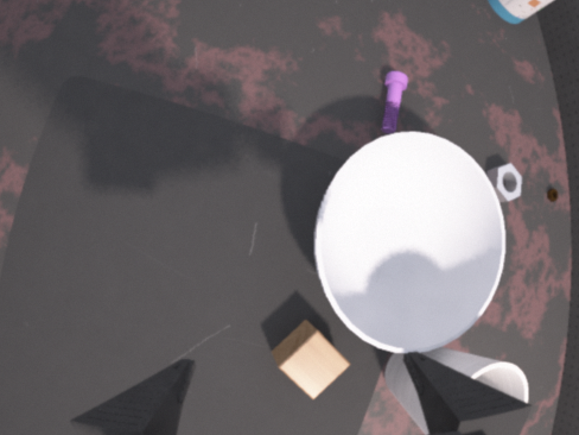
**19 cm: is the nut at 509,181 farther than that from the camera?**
Yep.

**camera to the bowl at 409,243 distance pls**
29.4 cm.

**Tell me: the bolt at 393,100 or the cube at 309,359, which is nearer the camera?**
The cube.

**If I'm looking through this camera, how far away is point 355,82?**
29.8 cm.

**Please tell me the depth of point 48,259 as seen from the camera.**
24.4 cm.

